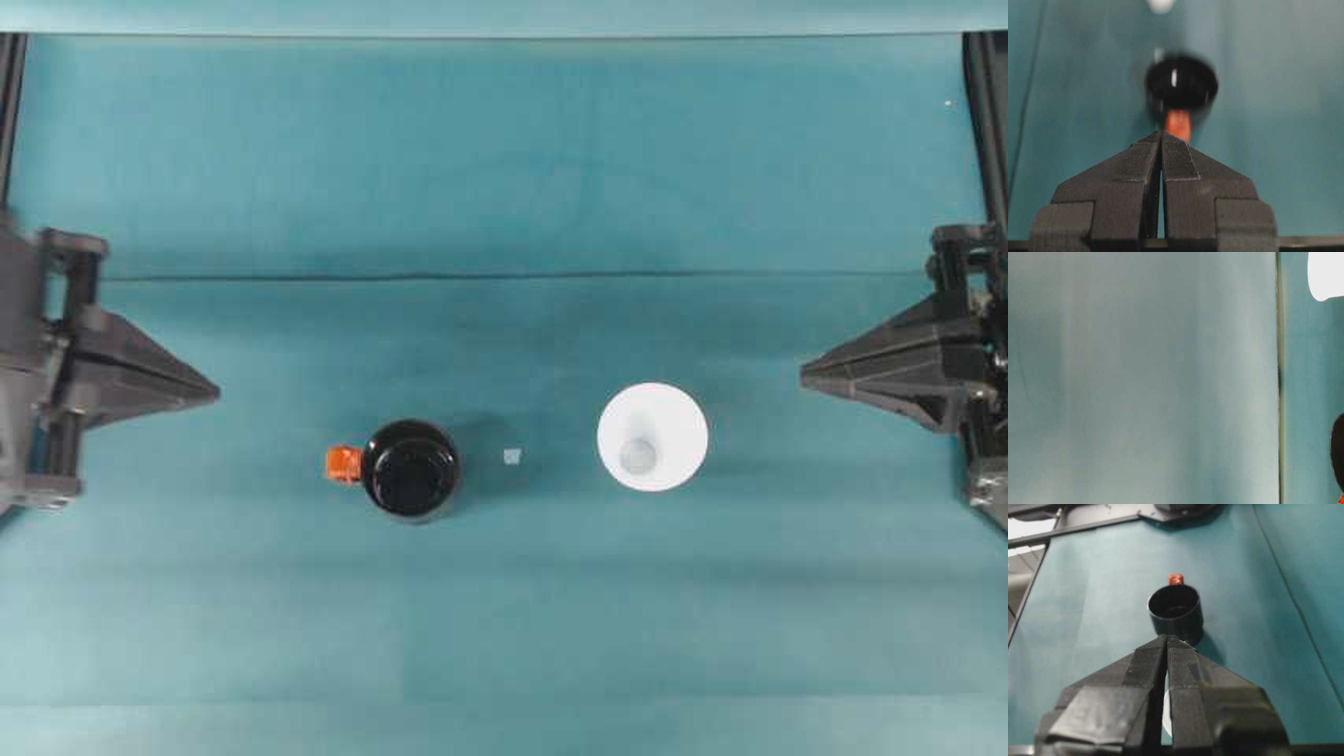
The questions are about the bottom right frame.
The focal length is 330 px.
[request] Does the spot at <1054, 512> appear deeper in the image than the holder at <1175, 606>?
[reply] Yes.
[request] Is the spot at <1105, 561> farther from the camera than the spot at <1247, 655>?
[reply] Yes.
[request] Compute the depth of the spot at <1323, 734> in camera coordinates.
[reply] 0.347 meters.
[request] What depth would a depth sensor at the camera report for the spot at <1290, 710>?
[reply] 0.374 meters.
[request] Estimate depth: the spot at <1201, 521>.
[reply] 0.720 meters.
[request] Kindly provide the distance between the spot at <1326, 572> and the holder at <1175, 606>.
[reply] 0.254 meters.
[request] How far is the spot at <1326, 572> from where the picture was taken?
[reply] 0.527 meters.
